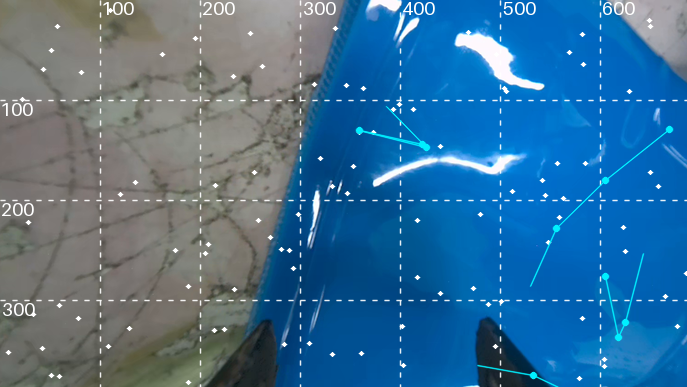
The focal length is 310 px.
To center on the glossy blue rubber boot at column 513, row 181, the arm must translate right.
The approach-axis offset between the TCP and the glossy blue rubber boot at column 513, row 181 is four centimetres.
